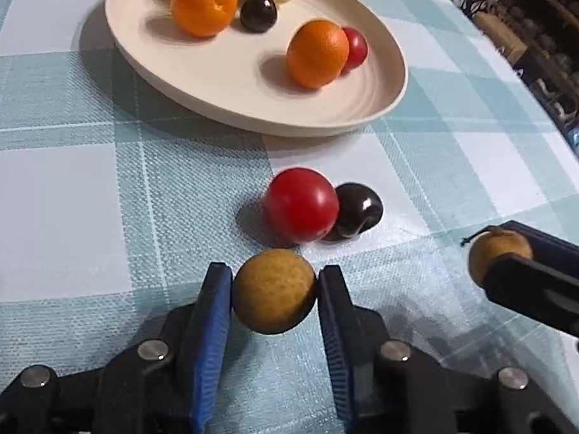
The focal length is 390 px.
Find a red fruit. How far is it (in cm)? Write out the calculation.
Pixel: (301, 202)
Endpoints: (288, 168), (312, 240)
Size in the image = √((312 − 288)² + (240 − 168)²) = 76 px
True size ≈ 2.9 cm
Distance from the camera = focal length × true size / size in the image = 390 × 2.9 / 76 = 14.9 cm
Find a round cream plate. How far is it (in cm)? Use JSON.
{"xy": [233, 78], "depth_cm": 21.3}
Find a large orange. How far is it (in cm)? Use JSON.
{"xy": [205, 0], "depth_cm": 20.2}
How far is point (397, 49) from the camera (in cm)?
24.8
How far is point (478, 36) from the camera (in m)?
0.404
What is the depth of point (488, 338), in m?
0.165
